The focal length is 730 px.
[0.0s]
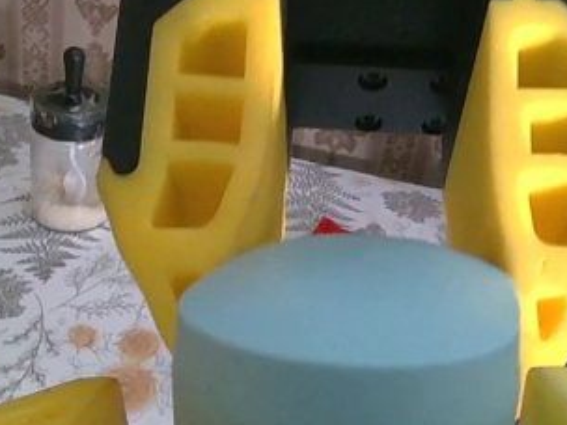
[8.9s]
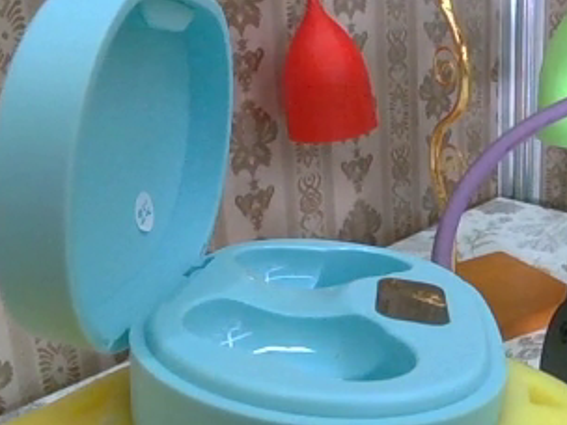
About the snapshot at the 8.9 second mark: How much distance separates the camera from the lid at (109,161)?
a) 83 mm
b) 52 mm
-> a) 83 mm
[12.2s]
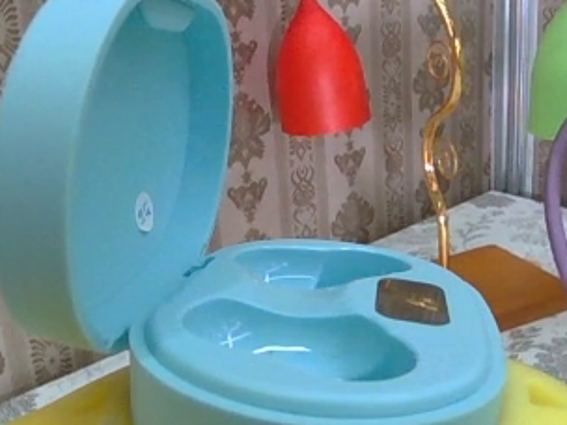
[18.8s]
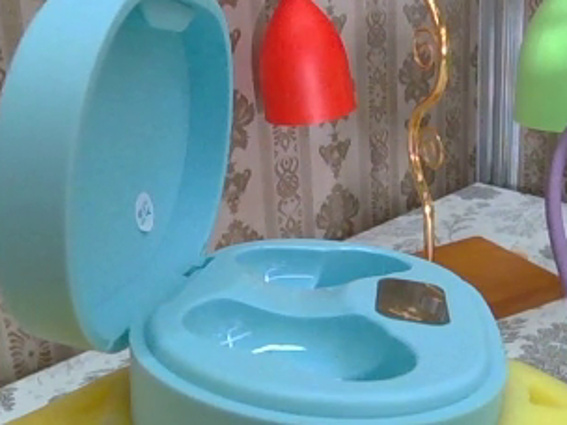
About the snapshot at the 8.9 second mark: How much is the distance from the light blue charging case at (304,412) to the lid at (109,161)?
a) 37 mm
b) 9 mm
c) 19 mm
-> a) 37 mm
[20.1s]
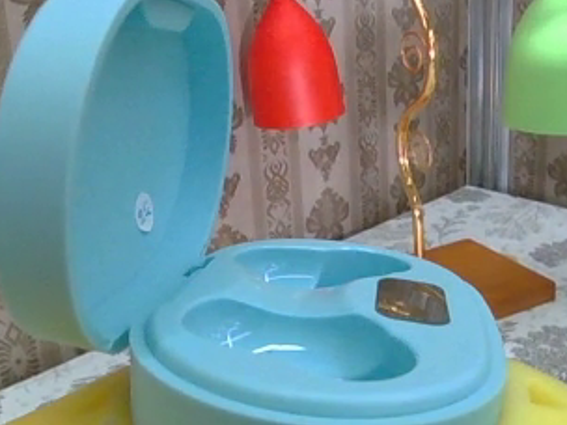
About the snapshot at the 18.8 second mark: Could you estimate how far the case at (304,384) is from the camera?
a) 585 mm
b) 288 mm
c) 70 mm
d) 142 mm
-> c) 70 mm
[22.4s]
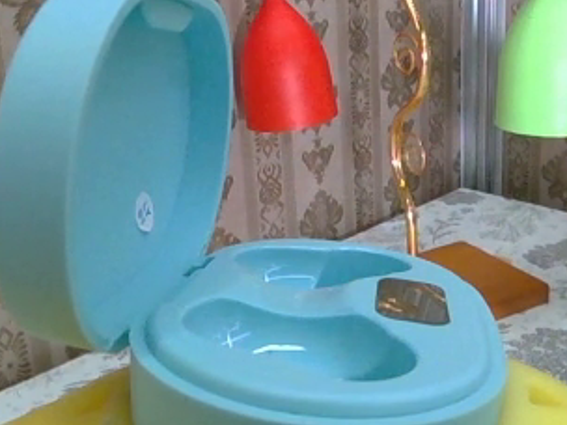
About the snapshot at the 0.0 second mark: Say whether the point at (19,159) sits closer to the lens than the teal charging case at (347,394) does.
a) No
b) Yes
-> a) No
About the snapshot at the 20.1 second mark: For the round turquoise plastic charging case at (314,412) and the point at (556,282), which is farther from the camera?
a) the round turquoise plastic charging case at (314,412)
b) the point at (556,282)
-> b) the point at (556,282)
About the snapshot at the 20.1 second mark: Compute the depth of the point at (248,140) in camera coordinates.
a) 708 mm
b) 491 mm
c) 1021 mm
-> a) 708 mm
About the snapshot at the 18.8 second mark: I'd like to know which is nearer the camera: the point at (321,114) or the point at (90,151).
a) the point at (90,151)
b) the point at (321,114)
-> a) the point at (90,151)
